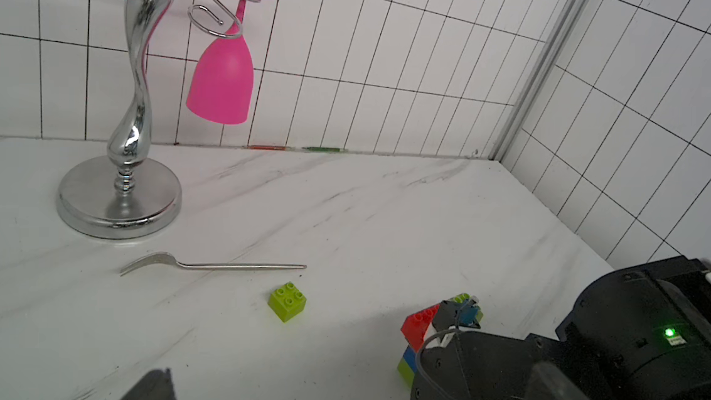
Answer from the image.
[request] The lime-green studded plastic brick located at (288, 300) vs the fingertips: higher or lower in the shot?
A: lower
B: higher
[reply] B
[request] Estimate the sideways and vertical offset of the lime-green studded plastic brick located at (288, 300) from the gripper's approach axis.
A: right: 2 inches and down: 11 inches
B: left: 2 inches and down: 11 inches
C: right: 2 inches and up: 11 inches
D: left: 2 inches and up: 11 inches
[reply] B
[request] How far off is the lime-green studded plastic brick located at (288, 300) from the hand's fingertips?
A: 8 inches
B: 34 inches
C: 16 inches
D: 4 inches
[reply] C
